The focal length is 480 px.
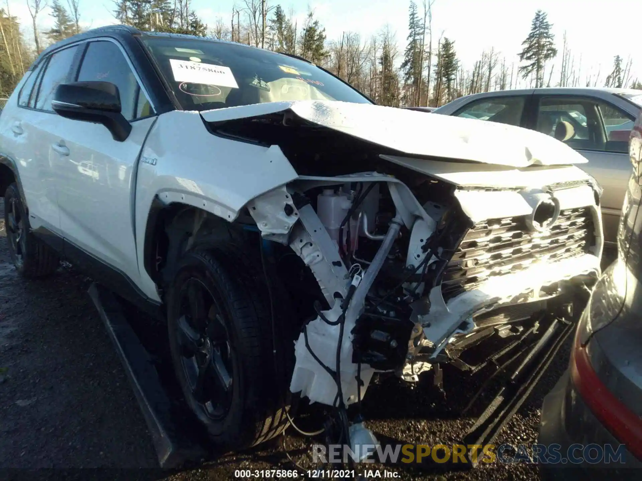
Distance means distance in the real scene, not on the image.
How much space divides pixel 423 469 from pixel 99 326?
8.09ft

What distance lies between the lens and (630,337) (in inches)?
51.4

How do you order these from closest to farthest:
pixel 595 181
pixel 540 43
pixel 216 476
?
pixel 216 476
pixel 595 181
pixel 540 43

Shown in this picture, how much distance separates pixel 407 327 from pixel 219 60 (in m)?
2.12

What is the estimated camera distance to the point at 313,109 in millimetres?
1715

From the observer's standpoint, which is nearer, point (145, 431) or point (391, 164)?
point (391, 164)

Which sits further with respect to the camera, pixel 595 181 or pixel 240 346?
pixel 595 181

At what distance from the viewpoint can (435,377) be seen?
6.66 feet

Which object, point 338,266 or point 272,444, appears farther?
point 272,444

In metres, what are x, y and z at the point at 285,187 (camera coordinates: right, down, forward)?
(-0.13, -0.19, 1.74)

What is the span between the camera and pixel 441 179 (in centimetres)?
169

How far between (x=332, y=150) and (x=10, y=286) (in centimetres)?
369

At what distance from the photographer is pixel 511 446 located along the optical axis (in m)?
2.22

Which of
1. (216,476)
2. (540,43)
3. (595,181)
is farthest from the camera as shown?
(540,43)

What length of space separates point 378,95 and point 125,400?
32.2 m

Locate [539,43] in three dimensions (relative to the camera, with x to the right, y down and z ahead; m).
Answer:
(18.91, -17.12, 41.25)

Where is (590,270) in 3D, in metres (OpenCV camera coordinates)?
(1.31, 0.15, 2.31)

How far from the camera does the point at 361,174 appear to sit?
177cm

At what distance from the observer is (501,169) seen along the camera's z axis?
1979 millimetres

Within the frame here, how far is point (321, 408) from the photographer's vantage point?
95.5 inches

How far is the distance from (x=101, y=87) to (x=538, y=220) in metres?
2.19

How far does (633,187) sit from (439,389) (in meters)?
1.22

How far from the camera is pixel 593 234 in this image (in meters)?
2.51
